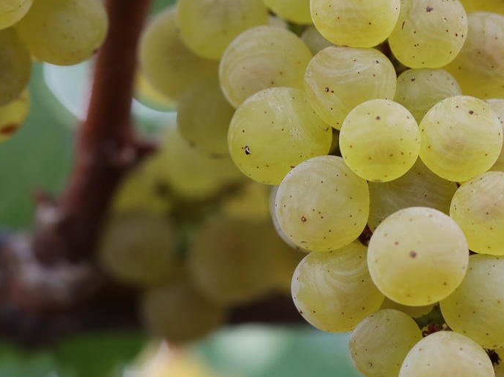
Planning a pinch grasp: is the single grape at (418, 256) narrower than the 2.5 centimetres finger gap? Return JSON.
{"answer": true}
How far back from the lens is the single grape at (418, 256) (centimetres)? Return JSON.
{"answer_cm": 20.2}
